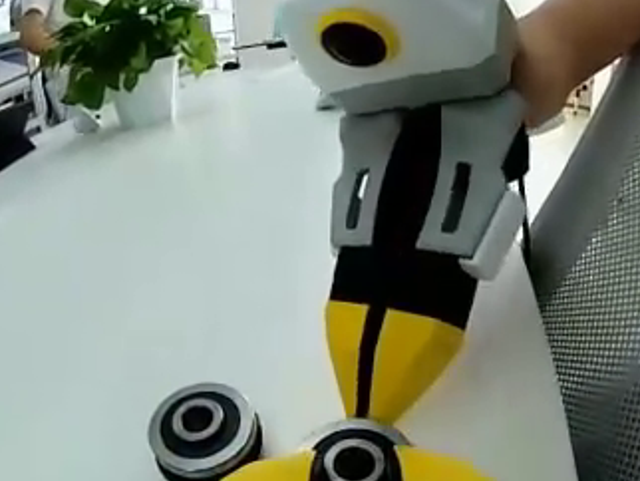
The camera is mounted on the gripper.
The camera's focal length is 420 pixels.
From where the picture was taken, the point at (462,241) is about 5.4 inches away.
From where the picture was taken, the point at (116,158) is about 22.9 inches away.
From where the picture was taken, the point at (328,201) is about 13.7 inches away.
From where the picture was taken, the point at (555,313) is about 9.2 inches away.
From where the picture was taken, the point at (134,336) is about 8.5 inches away.
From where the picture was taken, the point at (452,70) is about 5.1 inches away.
